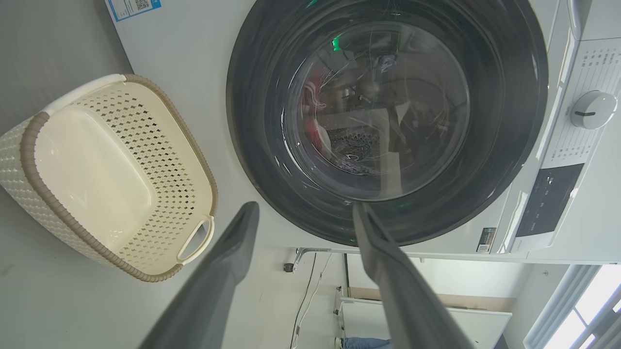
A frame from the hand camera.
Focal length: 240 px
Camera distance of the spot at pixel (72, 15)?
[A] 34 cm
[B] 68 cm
[A]

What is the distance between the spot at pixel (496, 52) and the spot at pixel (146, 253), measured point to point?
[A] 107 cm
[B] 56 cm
[B]

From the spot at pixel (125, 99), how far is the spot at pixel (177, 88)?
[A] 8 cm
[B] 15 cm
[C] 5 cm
[A]

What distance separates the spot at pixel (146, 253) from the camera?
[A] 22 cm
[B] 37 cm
[B]

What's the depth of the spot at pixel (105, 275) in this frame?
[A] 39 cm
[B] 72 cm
[A]

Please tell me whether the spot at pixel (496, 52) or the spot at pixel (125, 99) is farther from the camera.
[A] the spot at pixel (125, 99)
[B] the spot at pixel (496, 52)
[A]

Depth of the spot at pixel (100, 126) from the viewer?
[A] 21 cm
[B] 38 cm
[B]

